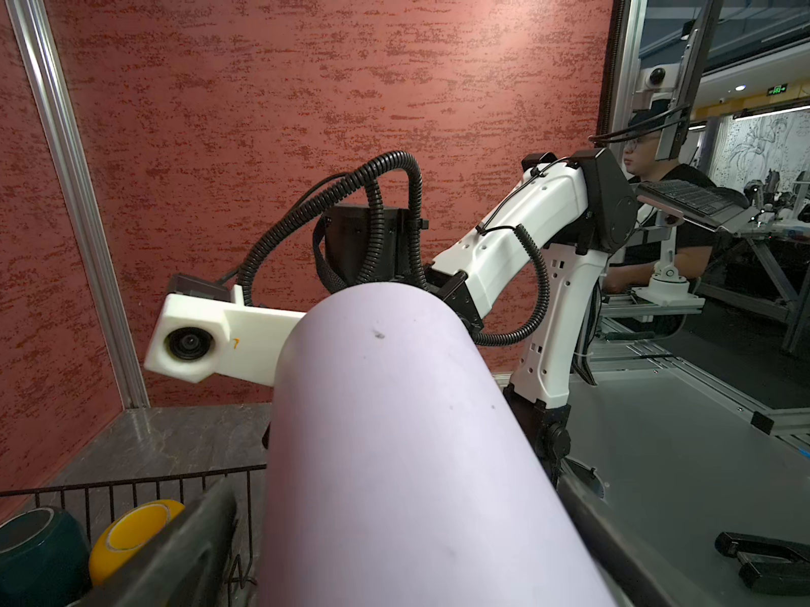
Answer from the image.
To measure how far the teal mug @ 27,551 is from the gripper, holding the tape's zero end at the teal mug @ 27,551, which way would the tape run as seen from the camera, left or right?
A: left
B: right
B: right
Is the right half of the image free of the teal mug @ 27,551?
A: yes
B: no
A: yes
